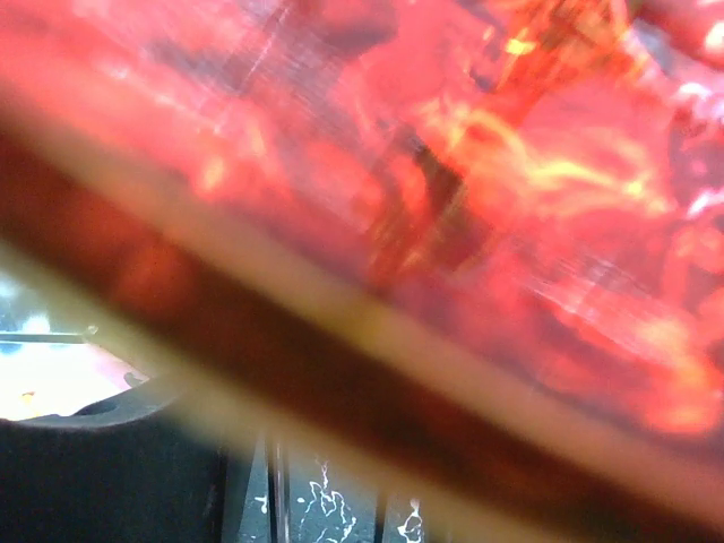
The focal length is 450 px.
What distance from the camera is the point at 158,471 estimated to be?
0.064 m

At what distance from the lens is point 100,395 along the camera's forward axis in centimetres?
21.6

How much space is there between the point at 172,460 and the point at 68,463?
23 mm

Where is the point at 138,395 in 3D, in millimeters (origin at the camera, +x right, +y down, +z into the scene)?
(-42, 23, 83)

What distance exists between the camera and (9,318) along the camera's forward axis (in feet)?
0.799

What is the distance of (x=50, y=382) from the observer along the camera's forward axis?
0.215 metres

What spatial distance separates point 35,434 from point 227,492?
0.063 meters

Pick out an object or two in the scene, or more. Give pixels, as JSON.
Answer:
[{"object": "blurred gold bar", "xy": [373, 328]}]

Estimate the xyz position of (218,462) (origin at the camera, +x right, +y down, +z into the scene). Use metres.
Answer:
(-0.029, 0.038, 0.090)

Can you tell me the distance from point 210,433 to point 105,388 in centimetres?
16.6

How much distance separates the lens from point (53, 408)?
0.708ft

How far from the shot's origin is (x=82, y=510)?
1.99 inches

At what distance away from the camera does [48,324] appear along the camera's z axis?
0.800ft

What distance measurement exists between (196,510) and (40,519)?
0.038 m

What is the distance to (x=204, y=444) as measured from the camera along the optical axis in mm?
83
